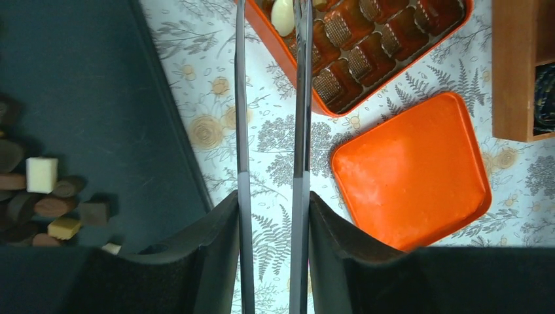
<question>Measured from the gripper's fingertips, which is farther: the orange box at pixel [274, 42] or the black tray at pixel [82, 72]?</question>
<answer>the black tray</answer>
<question>In which horizontal direction in the image must the orange lid at pixel [409, 171] be moved to line up with the gripper?</question>
<answer>left</answer>
<question>Which is it in the photo: is the orange lid at pixel [409, 171] up or down from the orange box at pixel [274, 42]?</question>
<answer>down</answer>
